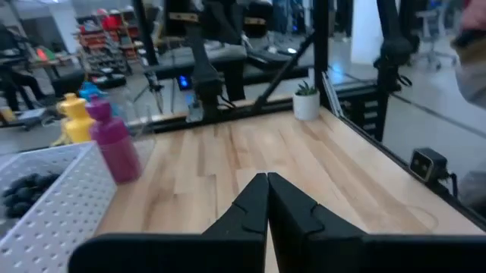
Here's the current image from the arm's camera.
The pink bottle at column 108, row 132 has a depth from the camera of 492 millimetres.
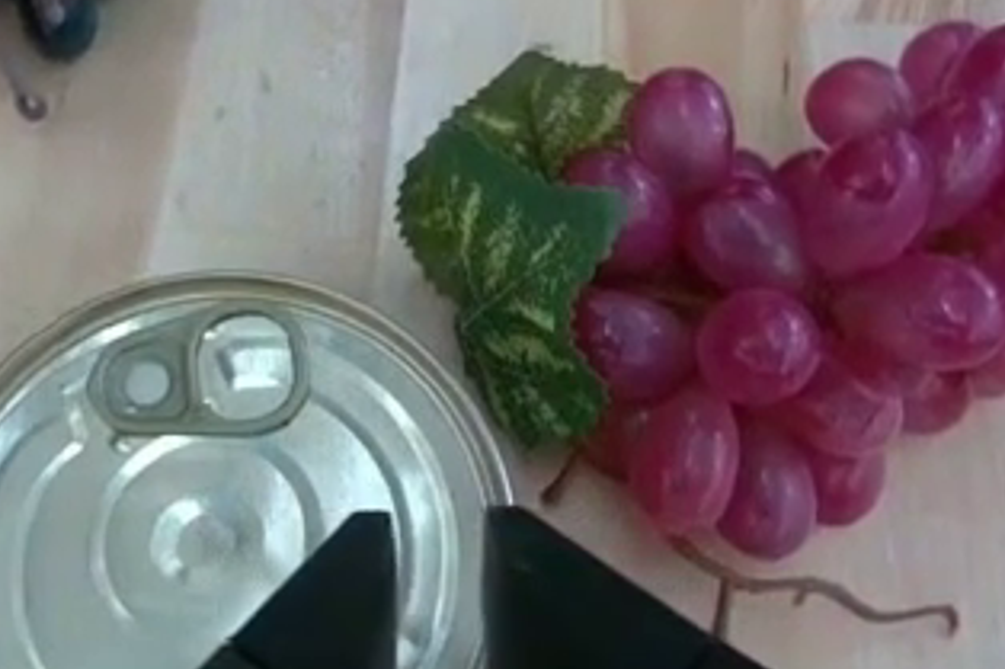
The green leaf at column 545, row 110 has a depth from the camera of 170 millimetres.
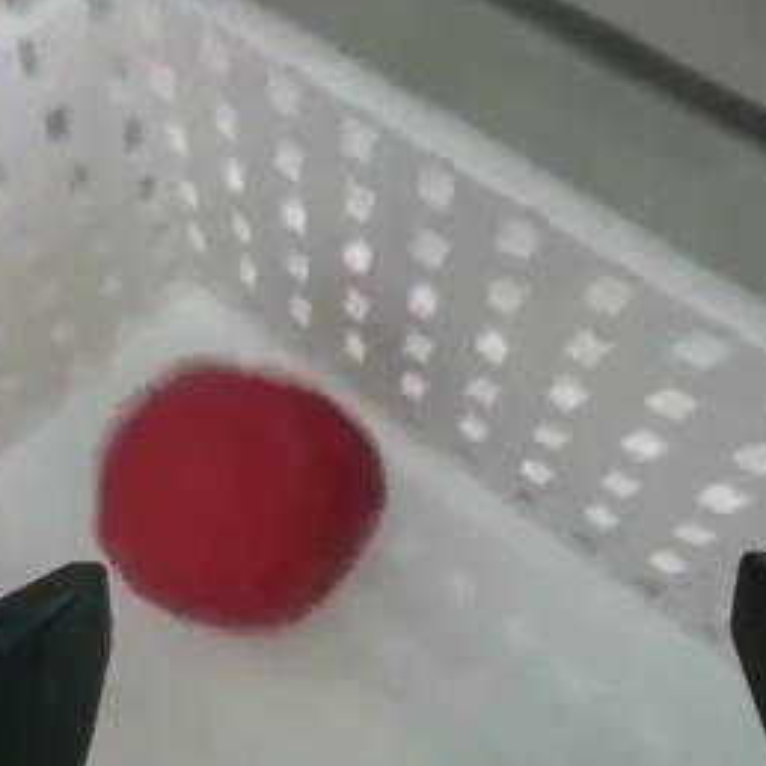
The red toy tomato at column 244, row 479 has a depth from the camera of 209 millimetres.
